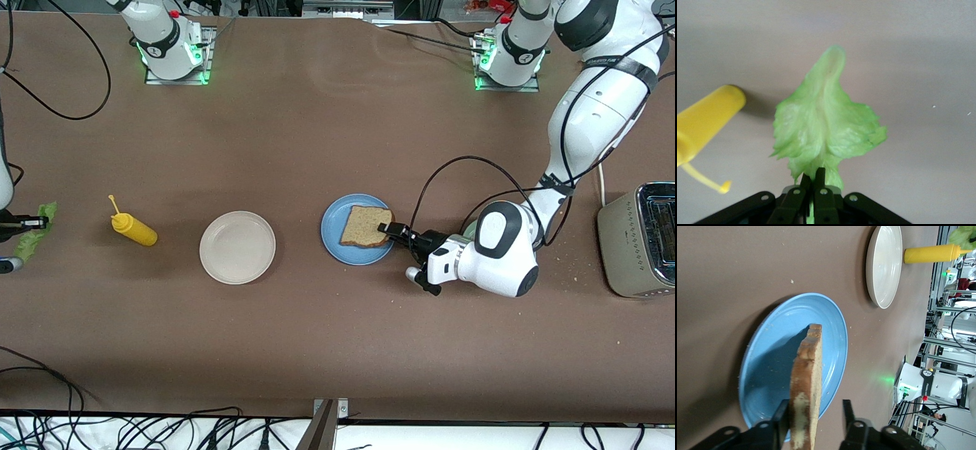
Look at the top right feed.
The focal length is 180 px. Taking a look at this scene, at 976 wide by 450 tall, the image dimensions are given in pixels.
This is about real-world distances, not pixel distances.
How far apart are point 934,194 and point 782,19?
469mm

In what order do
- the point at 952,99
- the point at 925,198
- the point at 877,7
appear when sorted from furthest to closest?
the point at 925,198 → the point at 952,99 → the point at 877,7

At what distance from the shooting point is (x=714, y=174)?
393 millimetres

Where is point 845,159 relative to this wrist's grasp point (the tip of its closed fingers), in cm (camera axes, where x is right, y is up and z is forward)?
(4.7, -3.5, 19.9)

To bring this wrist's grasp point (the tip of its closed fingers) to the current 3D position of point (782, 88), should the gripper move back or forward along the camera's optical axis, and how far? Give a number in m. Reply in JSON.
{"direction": "forward", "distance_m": 0.127}

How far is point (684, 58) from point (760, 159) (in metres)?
0.217

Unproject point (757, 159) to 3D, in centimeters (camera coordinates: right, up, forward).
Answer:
(-14.2, -9.5, 36.8)

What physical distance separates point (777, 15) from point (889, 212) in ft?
0.831

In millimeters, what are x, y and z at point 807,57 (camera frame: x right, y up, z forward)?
(-29, 82, 265)

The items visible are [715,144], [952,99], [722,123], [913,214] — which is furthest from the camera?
[913,214]

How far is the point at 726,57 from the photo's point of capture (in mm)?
267

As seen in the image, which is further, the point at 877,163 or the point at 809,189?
the point at 877,163

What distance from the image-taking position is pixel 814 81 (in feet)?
0.443

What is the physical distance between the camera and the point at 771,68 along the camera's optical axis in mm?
275

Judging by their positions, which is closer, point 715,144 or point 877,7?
point 877,7

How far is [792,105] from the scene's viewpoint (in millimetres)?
139

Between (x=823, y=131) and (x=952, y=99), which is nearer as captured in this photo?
(x=823, y=131)

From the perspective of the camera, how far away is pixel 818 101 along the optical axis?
13.7cm

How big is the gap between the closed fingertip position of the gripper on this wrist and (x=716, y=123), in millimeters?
163

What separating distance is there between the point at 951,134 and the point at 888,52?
199 millimetres

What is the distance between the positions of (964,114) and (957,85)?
0.200 feet

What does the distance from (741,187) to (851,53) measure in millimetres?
375

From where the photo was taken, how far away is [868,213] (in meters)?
0.094

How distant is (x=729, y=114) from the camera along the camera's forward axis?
0.270m

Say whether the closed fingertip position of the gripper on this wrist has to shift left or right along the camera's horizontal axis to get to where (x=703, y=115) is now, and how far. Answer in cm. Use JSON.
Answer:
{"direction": "left", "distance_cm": 14.3}

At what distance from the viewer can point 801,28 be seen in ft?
0.808

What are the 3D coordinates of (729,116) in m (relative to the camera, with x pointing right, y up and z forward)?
(-0.149, -0.006, 0.272)
